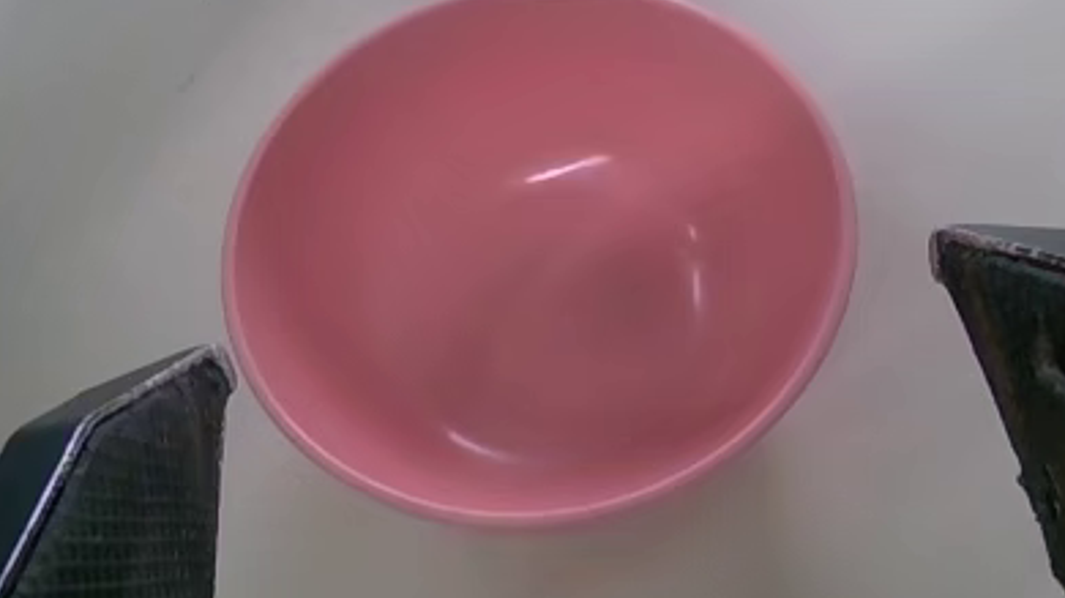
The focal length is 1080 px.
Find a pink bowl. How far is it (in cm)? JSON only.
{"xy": [544, 233], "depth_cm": 25.9}
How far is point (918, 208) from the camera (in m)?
0.256
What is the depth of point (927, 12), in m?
0.287
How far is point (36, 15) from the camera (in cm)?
33.6
